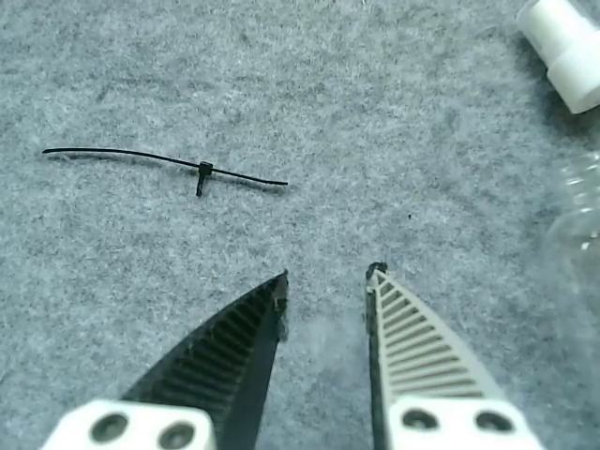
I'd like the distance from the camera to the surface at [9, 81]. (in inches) 7.7 in.
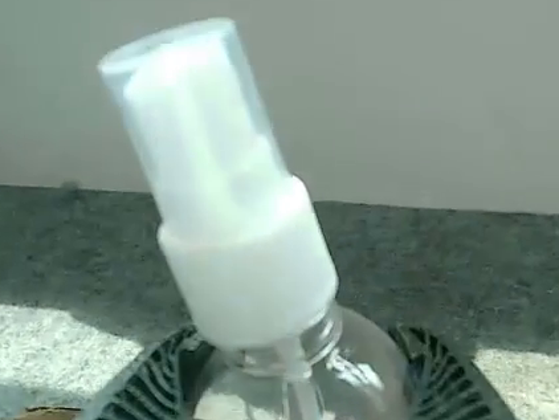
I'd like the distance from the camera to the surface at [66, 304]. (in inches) 11.8 in.
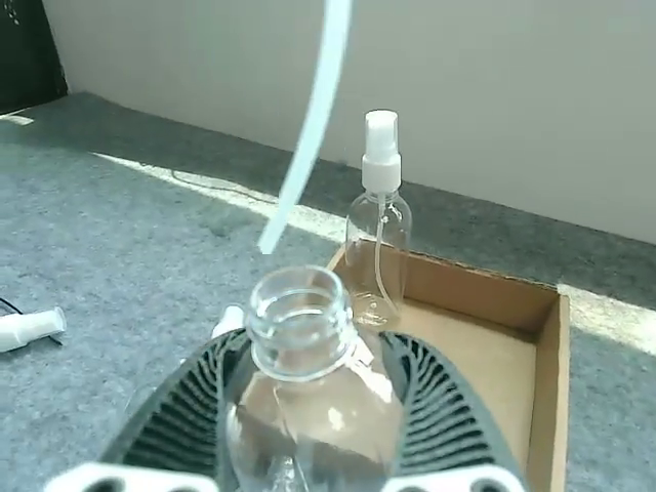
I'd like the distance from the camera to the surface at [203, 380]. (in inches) 3.8 in.
